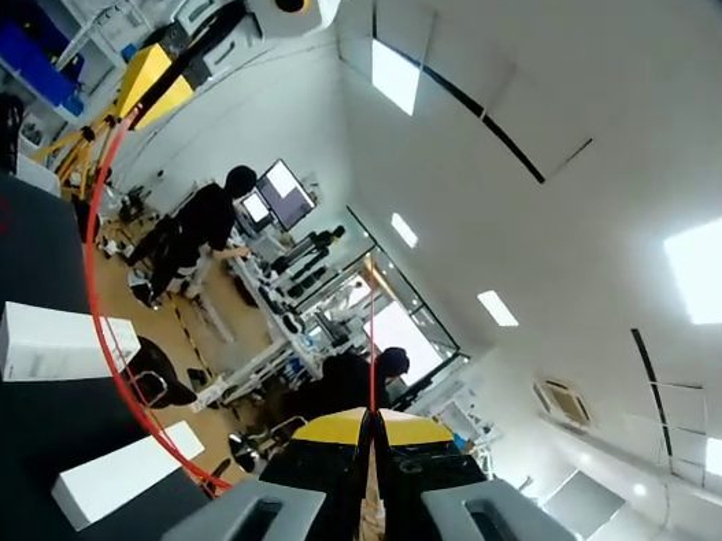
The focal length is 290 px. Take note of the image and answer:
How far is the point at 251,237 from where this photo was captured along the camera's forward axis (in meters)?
2.415

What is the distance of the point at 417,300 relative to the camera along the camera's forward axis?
244.84 inches

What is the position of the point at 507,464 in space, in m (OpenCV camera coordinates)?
(2.642, 3.511, 3.862)

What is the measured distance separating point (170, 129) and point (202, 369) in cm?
208.9

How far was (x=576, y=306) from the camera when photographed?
1.929m

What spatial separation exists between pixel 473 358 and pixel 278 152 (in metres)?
4.457

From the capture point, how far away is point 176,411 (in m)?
1.287

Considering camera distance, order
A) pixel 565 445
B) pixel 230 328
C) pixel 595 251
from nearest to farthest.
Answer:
pixel 595 251
pixel 230 328
pixel 565 445

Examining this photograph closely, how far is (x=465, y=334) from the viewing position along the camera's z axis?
5.446 m

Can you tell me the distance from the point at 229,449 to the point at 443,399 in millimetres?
3697

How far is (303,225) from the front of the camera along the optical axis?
18.890 ft

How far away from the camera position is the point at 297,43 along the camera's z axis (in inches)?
81.34

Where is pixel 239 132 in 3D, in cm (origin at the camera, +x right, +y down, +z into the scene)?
(-131.5, -149.5, 265.6)

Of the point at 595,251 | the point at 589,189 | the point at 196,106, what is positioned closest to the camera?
the point at 589,189

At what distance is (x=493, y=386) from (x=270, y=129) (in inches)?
198.17

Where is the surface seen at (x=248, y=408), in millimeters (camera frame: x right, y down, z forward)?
(-928, 1109, 2030)

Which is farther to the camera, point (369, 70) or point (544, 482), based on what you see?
point (544, 482)

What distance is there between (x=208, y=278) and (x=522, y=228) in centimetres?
336.8

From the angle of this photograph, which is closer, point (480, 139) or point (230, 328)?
point (480, 139)

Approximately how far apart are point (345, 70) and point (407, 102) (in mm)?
1024

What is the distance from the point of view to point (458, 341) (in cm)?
582.2

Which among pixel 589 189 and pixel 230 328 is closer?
pixel 589 189

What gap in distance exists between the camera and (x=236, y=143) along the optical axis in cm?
277.6
